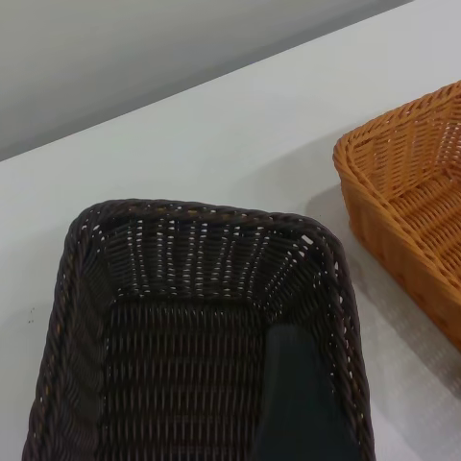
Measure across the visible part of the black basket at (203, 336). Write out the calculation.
Actual size ≈ 20.6 cm
Edge pixels: (48, 329), (359, 329)
Apparent size = 359 - 48 = 311 px
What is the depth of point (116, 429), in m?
0.095
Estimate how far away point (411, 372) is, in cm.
49.2
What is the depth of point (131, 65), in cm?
69.4
